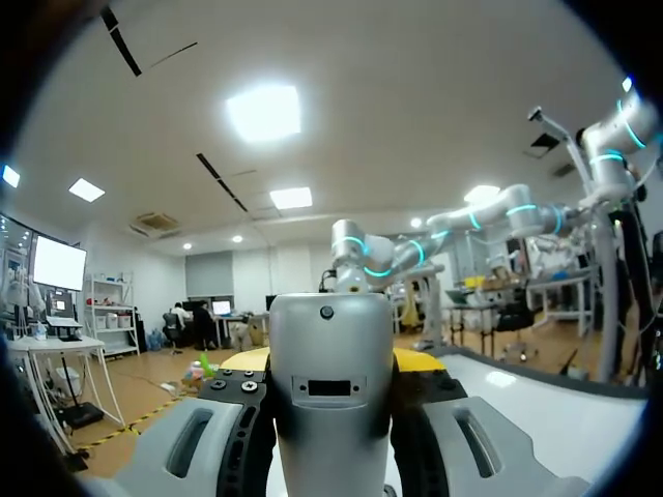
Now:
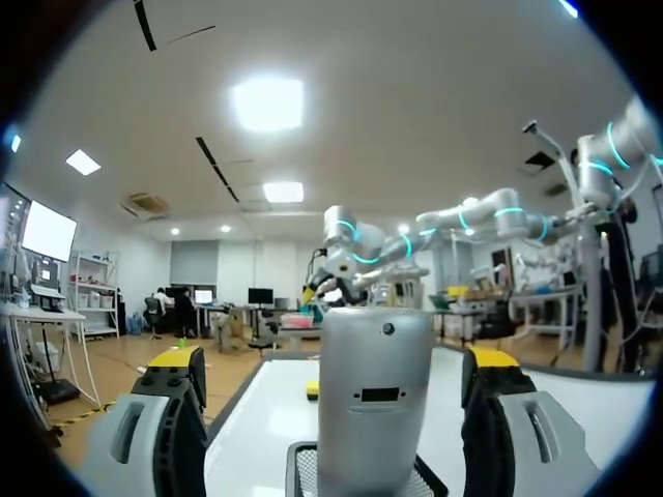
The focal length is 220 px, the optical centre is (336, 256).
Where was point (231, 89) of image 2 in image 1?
[224, 103]
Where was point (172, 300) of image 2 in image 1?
[190, 314]
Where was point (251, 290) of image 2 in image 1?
[268, 297]
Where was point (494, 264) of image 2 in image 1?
[509, 251]
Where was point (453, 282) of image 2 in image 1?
[469, 273]
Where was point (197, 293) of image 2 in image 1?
[215, 305]
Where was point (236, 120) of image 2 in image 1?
[234, 133]
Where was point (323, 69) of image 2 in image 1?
[316, 72]
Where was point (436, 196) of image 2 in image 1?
[445, 187]
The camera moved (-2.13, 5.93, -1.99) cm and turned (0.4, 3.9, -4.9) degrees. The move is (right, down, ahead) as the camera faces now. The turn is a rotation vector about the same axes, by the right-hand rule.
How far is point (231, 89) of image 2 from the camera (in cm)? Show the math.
In image 1: (224, 103)
Lens distortion: too large to triangulate
Depth by eye ≈ 132.3 cm
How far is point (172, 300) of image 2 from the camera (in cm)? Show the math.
In image 1: (190, 314)
Lens distortion: too large to triangulate
Depth by eye ≈ 413.9 cm
